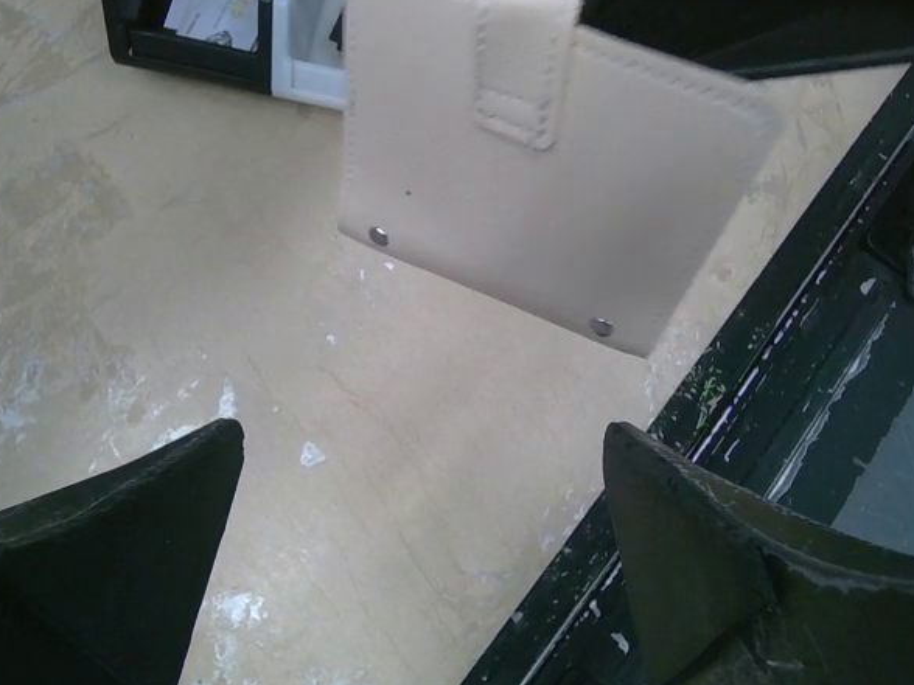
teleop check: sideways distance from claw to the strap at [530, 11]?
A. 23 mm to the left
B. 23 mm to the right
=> B
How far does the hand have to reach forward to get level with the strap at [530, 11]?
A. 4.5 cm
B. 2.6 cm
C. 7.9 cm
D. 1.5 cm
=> A
